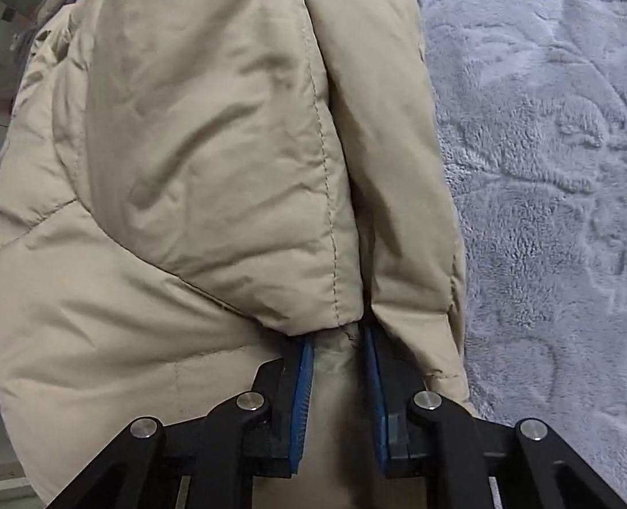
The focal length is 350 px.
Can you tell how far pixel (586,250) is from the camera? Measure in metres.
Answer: approximately 0.090 m
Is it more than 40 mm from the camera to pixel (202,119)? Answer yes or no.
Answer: yes
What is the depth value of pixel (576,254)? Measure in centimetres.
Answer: approximately 9.2 cm
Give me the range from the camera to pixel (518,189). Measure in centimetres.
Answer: approximately 10.6 cm
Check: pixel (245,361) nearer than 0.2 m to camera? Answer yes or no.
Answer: yes
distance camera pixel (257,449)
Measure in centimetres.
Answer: approximately 6.7 cm
